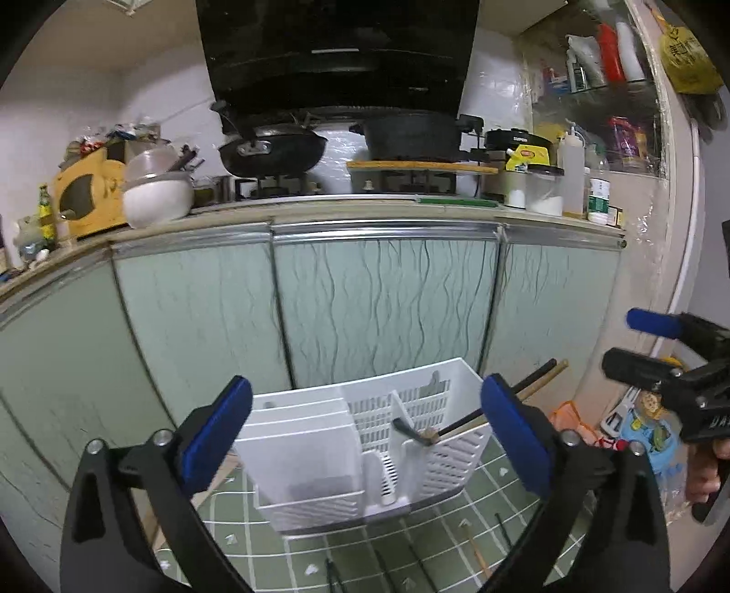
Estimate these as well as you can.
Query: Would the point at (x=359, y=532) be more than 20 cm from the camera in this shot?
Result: Yes.
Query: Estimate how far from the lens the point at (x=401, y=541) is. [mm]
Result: 242 mm.
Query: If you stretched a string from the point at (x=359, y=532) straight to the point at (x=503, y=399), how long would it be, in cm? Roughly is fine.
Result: 30 cm.
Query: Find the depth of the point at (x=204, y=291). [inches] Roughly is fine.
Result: 21 in.
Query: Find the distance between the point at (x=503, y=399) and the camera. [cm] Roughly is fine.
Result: 9 cm.
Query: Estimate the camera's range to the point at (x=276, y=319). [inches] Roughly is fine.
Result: 22 in.
